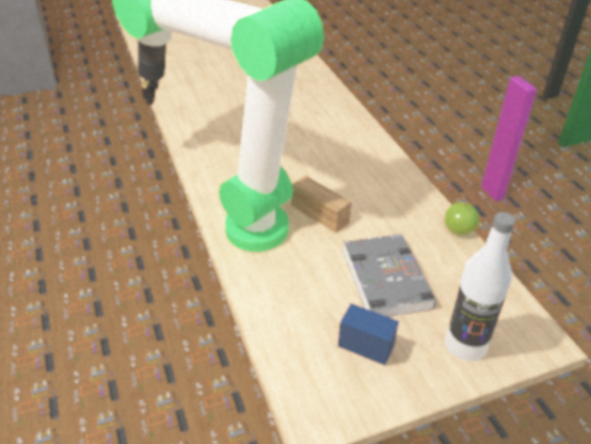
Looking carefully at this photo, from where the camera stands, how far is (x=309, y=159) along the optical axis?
1553 mm

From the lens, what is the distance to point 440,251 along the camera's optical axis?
51.54 inches

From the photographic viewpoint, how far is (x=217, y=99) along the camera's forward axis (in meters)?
1.77

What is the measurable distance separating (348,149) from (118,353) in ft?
3.21

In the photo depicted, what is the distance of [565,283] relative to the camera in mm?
2207

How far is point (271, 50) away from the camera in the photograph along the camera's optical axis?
3.105 feet

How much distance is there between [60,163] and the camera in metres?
2.69

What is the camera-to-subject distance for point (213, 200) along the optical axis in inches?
56.03

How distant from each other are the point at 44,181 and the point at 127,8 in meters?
1.63

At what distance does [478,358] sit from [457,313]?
0.11 m

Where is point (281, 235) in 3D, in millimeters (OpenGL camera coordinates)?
(-29, -27, -1295)

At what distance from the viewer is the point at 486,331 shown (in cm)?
104.6

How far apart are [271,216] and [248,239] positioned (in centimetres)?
6.9

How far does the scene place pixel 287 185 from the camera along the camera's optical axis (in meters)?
1.26

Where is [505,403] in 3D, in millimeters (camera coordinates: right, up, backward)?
(622, -537, -1833)

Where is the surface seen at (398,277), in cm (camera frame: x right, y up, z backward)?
(20.1, -10.8, -121.0)

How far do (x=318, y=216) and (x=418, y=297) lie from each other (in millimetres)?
305
